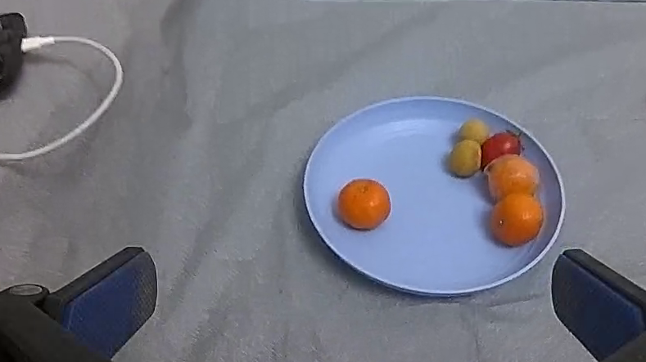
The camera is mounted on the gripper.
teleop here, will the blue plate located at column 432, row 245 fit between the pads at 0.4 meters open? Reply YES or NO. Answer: YES
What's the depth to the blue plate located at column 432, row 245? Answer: ~0.428 meters
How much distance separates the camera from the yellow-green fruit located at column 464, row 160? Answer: ~0.472 meters
